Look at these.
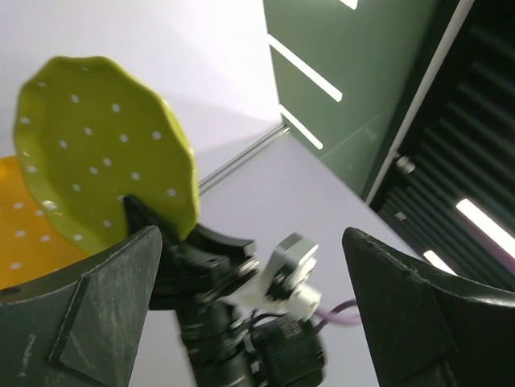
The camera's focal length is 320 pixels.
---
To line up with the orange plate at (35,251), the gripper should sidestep left.
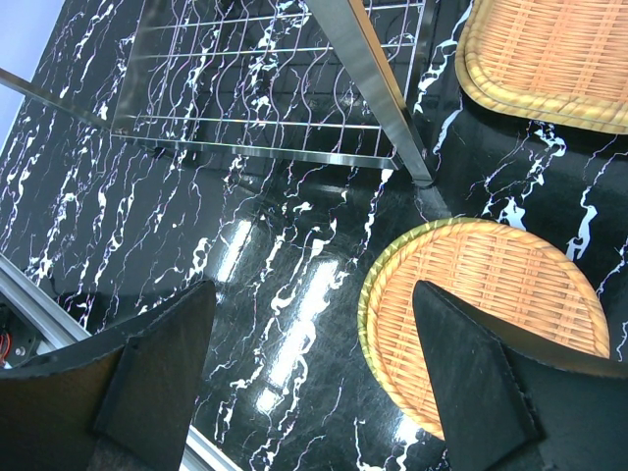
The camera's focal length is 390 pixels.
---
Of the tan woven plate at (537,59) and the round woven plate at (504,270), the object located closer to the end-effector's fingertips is the round woven plate.
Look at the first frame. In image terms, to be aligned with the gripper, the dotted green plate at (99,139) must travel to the right.
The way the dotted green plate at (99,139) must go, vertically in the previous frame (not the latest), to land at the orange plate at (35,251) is down.
